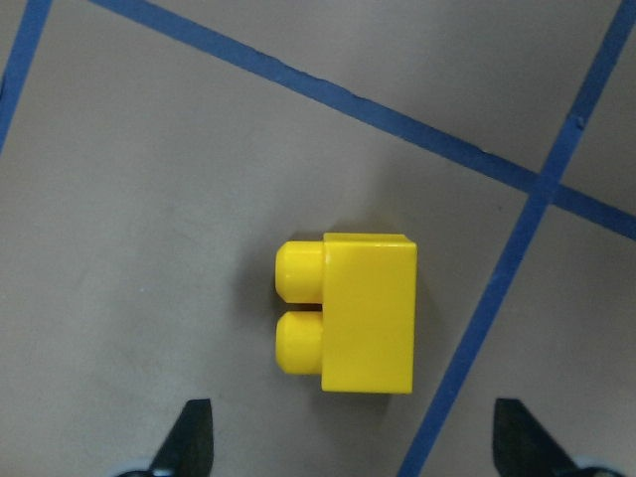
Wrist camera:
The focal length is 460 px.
The point at [235, 261] lies at roughly twenty-two centimetres from the camera.
From the look of it, the point at [264, 291] is twenty-two centimetres from the camera.
Measured in 3D, the distance from the point at [235, 261] to the point at [51, 38] is thirteen centimetres.
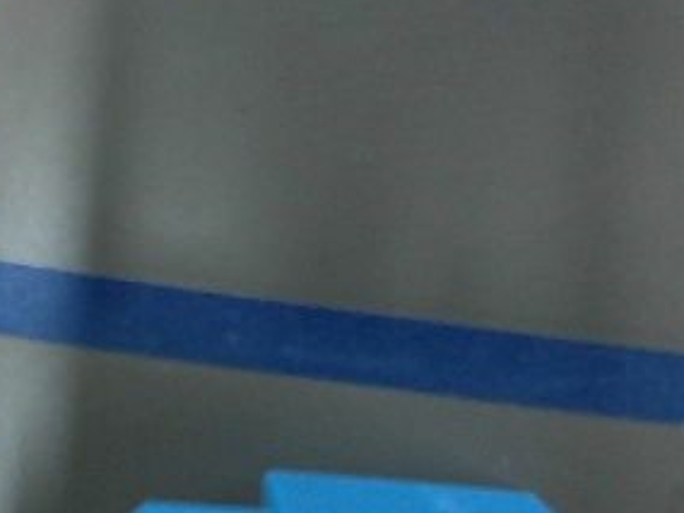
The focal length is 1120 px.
The point at [637, 328] lies at roughly sixteen centimetres from the camera.
From the look of it, the point at [497, 490] is sixteen centimetres from the camera.
Measured in 3D, the distance from the point at [637, 328] to the point at [138, 239] is seven centimetres.
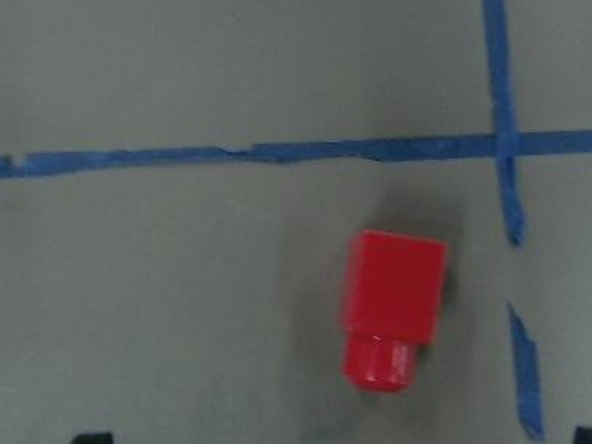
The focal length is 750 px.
The point at [528, 152] lies at roughly thirty-one centimetres from the camera.
From the look of it, the point at [278, 71] is thirty-one centimetres from the camera.
Measured in 3D, the distance from the point at [336, 36] to the point at [220, 178] is eight centimetres.
